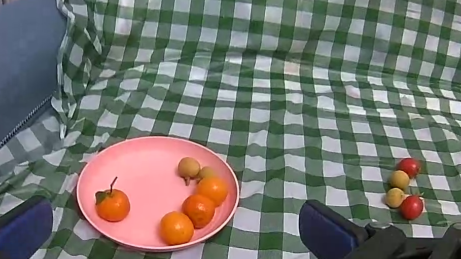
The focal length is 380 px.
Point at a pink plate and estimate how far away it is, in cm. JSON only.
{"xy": [145, 162], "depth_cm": 52.6}
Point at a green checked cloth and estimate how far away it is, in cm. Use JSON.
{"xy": [317, 25], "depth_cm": 70.3}
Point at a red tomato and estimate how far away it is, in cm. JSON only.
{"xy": [410, 167], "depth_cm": 48.6}
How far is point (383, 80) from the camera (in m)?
0.717
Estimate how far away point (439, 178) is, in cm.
48.3
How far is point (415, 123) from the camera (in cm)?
59.7
